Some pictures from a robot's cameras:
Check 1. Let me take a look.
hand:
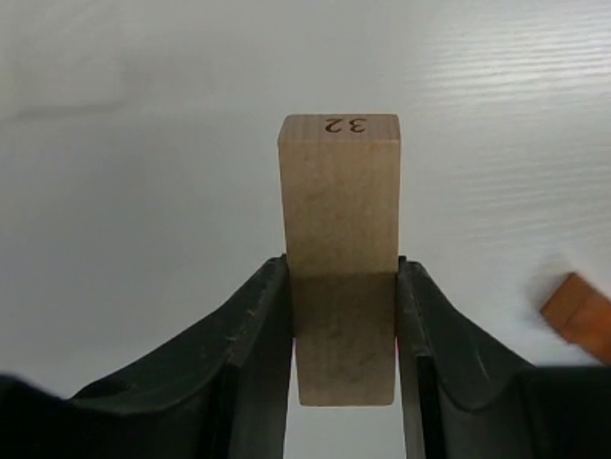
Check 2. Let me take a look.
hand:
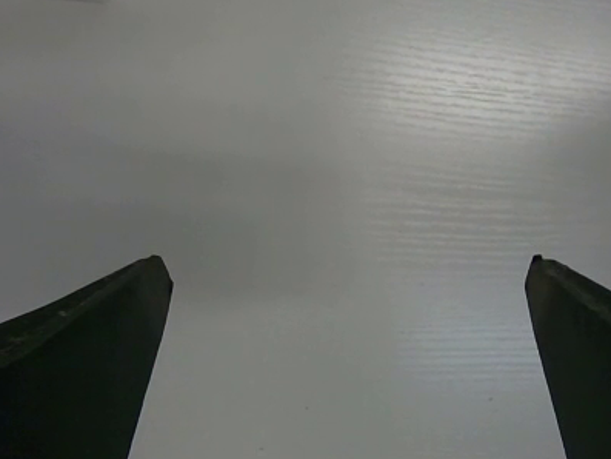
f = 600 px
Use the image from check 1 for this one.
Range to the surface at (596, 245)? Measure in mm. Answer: 298
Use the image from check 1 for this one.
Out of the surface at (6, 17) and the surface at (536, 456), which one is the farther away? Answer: surface at (6, 17)
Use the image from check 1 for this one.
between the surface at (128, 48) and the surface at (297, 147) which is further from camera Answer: surface at (128, 48)
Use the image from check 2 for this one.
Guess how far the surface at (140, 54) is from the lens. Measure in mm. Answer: 279
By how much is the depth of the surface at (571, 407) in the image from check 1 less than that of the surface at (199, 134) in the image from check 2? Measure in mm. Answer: 257
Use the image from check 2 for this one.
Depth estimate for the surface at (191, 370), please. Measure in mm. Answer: 317
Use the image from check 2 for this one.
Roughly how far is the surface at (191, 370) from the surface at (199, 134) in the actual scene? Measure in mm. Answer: 119
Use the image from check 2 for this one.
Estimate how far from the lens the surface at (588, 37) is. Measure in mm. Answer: 282
